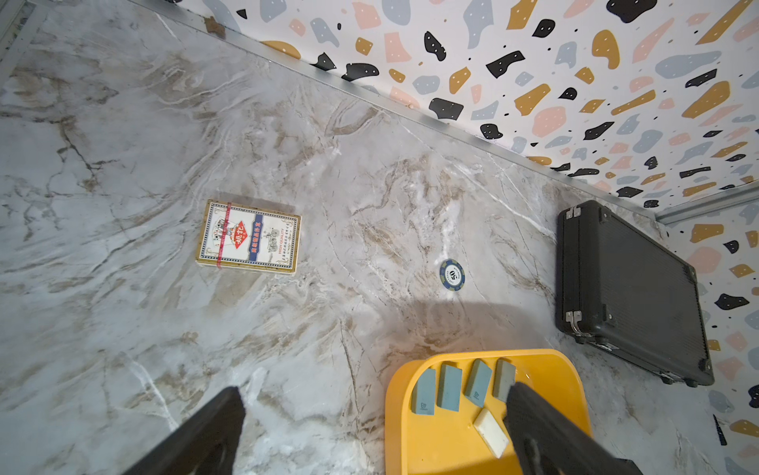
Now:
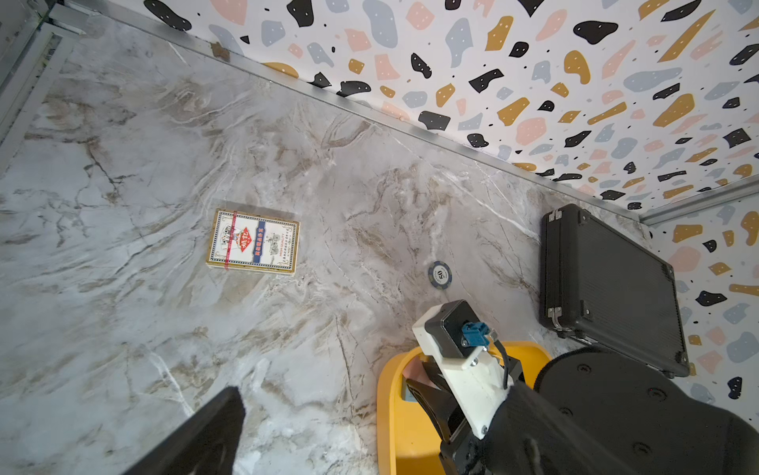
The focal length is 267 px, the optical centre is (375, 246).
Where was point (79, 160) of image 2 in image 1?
[51, 143]
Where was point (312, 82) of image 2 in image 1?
[315, 64]
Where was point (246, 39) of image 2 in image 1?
[243, 14]
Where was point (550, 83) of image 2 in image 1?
[575, 68]
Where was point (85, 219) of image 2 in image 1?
[58, 209]
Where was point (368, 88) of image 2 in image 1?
[376, 71]
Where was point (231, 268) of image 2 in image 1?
[224, 266]
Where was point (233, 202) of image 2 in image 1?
[227, 193]
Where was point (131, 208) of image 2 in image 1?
[111, 198]
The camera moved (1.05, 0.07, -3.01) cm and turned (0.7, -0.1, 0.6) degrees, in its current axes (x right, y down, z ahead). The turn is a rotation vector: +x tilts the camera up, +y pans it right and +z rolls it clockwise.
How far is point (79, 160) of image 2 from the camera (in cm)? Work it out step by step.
Same point in image 1: (51, 143)
Lens distortion: small
Without the rotation = (51, 143) rotated by (-0.7, 0.1, -0.6) degrees = (53, 150)
Parallax in x = 53 - 79 = -26 px
Pixels from centre = 53 - 375 = -322 px
Depth = (focal length * move right - pixels from centre * move ahead) / parallax = (267 * 1.05 - (-322) * (-3.01)) / (-26) = (280.35 - 969.22) / (-26) = -688.87 / (-26) = 26.5 cm
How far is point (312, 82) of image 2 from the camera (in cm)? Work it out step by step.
Same point in image 1: (315, 64)
Lens distortion: small, but non-square pixels can throw off triangulation
Depth by eye ≈ 41.7 cm
